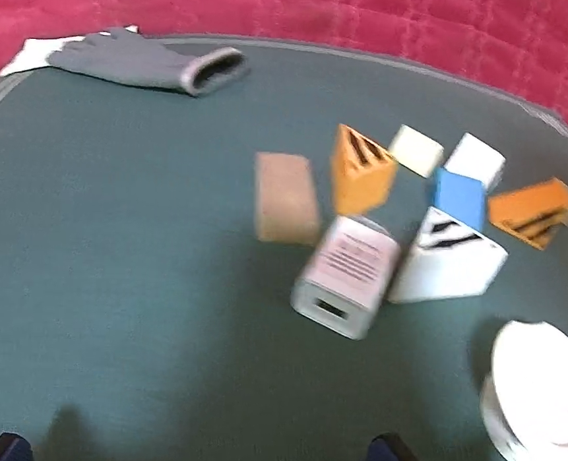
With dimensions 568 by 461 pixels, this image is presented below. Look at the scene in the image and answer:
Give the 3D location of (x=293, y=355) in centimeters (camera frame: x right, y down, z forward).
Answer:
(0.4, 4.5, 14.4)

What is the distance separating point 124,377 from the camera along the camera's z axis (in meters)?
0.12

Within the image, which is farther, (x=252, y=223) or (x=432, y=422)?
(x=252, y=223)

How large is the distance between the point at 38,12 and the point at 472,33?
579 millimetres

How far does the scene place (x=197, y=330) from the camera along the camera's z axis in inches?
5.70

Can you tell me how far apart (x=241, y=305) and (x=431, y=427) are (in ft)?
0.29

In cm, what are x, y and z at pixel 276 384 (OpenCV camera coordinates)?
(-0.2, 5.3, 13.3)

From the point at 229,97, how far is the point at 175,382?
24.6 centimetres

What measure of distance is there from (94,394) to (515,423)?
147 millimetres

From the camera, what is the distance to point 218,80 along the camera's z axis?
1.061ft

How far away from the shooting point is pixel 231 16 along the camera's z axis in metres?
0.47

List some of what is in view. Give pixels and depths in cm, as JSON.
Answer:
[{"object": "white charger", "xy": [351, 277], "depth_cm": 15.2}]

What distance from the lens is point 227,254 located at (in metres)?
0.18

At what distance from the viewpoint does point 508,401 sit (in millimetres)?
119

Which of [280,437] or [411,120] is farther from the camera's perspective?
[411,120]

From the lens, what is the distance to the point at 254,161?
0.24m

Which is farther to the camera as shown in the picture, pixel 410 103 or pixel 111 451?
pixel 410 103

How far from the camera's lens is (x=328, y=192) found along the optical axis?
0.23 metres
